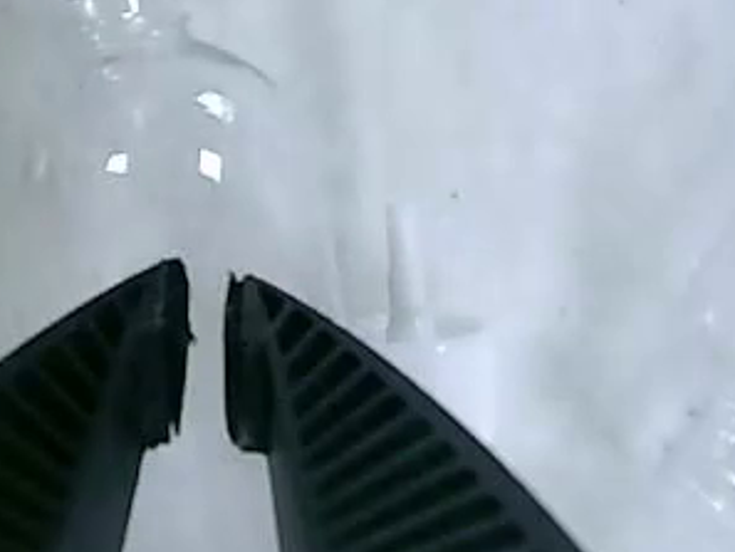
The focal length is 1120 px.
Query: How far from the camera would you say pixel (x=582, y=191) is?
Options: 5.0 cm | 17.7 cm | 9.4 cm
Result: 17.7 cm
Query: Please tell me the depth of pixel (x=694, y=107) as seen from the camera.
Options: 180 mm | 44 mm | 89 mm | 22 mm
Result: 180 mm
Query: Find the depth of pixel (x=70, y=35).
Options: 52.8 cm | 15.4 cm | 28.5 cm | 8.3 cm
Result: 15.4 cm
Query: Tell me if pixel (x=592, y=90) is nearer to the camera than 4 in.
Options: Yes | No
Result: No
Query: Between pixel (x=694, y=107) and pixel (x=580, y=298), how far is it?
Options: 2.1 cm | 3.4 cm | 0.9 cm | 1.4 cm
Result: 3.4 cm
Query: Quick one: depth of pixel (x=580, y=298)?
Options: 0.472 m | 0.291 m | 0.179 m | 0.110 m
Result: 0.179 m
